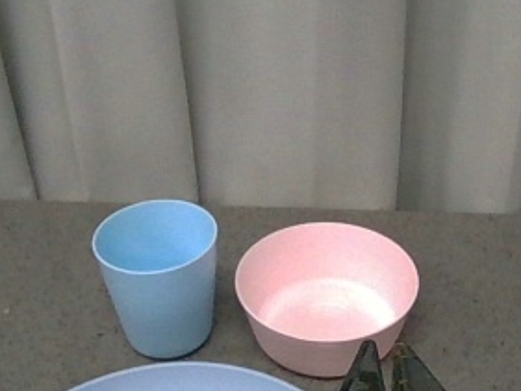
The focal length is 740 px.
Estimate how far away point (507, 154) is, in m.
0.606
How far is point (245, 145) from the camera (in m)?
0.616
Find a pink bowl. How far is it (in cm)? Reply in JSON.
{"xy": [323, 288], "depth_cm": 54.1}
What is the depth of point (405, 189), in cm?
65.5
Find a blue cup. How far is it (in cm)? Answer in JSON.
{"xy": [152, 245], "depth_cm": 49.8}
